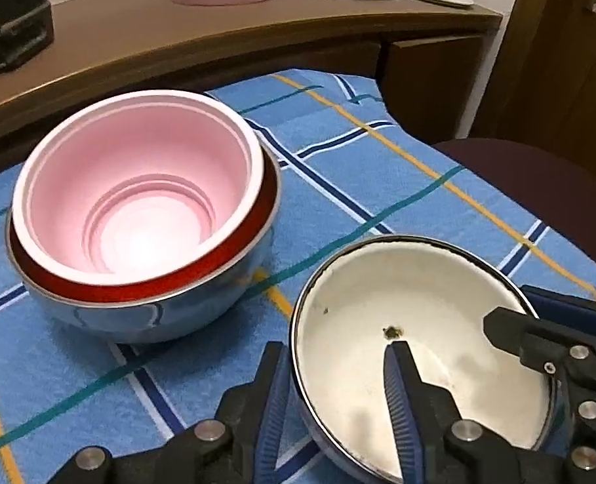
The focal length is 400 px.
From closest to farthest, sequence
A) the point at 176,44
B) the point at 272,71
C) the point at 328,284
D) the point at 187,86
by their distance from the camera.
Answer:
the point at 328,284
the point at 176,44
the point at 187,86
the point at 272,71

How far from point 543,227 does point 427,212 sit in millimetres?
97

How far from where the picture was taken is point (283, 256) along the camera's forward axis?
22.2 centimetres

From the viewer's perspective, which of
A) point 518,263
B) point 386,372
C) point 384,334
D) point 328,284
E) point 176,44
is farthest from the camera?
point 176,44

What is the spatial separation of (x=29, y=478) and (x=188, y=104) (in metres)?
0.198

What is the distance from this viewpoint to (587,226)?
0.495 metres

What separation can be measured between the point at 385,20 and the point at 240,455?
1.781 ft

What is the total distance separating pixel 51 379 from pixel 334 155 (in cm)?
23.7

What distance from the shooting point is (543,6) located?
22.29 inches

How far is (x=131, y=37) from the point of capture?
343 mm

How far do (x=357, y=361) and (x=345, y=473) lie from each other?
1.96 inches

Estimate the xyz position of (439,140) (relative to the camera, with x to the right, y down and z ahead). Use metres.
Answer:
(0.302, -0.221, 0.811)

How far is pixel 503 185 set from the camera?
54.1 cm

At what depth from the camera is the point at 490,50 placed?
0.704 metres

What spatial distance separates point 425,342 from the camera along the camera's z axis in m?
0.177

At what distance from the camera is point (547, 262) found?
23.7 centimetres

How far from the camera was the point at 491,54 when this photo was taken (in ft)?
2.327

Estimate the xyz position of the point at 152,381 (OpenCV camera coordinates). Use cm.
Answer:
(-6.7, 6.2, 16.7)

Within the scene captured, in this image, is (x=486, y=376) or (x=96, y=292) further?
(x=486, y=376)

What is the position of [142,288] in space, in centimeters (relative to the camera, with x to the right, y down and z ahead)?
(-5.3, 1.5, 13.0)

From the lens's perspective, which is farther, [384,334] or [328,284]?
[384,334]

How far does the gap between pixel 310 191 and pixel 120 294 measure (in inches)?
6.28

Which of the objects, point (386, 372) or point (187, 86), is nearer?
point (386, 372)
